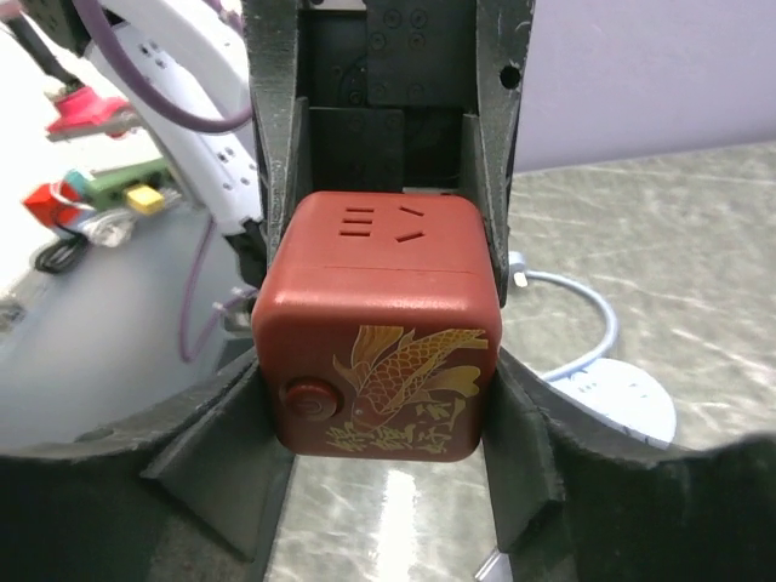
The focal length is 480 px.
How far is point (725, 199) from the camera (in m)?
0.58
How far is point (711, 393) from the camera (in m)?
0.41
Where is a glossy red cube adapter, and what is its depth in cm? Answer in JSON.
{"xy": [378, 315], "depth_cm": 10.2}
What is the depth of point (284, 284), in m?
0.11
